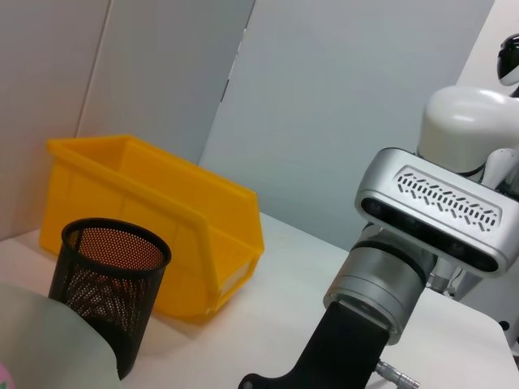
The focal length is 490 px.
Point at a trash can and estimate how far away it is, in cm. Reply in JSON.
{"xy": [161, 218], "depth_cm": 46.8}
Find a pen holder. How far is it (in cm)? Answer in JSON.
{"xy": [106, 284], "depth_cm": 35.0}
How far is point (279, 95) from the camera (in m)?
0.922
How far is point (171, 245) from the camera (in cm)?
47.1
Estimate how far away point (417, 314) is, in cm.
73.1
